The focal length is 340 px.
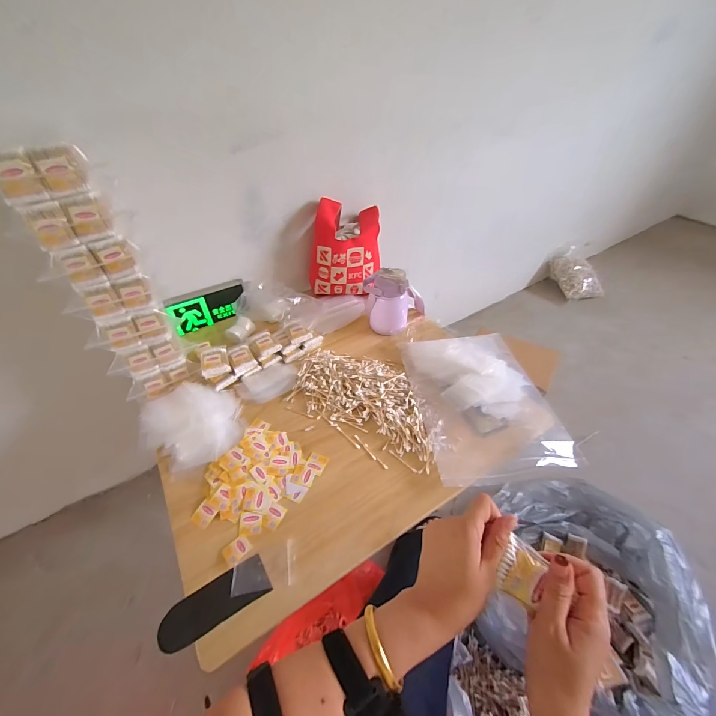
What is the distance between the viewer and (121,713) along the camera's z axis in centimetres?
77.9

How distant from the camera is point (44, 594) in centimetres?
96.0

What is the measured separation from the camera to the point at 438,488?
617mm

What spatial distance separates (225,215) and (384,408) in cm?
66.6

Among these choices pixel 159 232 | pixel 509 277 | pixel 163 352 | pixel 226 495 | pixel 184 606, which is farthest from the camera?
pixel 509 277

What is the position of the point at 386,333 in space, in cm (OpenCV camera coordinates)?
(7.9, -6.8, 93.3)

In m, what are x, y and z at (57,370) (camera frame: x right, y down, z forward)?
(-0.882, 0.036, 0.985)

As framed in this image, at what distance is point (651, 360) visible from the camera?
122.8cm

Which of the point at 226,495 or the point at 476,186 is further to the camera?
the point at 476,186

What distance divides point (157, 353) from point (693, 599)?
1373mm

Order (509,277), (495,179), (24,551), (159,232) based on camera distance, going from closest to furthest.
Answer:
1. (159,232)
2. (24,551)
3. (495,179)
4. (509,277)

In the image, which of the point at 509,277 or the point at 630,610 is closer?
the point at 630,610

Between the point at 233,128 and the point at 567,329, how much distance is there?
1.51 m

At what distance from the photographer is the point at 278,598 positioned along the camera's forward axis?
20.62 inches

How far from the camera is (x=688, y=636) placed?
2.468ft

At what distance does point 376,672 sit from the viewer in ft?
0.95

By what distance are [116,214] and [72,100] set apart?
20.6 cm

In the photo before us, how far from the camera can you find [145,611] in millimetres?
917

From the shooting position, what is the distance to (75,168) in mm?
523

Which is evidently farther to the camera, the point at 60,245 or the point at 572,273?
the point at 572,273

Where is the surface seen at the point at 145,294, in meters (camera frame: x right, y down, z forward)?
(-0.428, -0.128, 0.676)

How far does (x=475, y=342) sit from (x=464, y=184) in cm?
100.9

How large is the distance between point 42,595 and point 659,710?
1.51m
